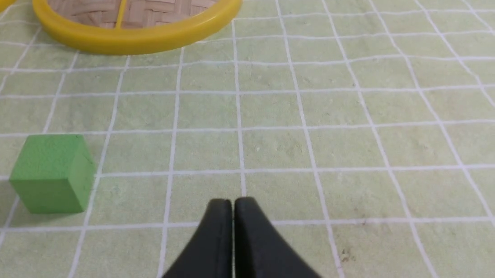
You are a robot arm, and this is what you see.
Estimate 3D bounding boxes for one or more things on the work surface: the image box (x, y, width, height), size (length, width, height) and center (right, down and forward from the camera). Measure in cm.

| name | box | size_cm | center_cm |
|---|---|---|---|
| green block | [9, 134, 87, 79] | [3.7, 3.5, 3.6] | [-11.8, 2.4, 24.9] |

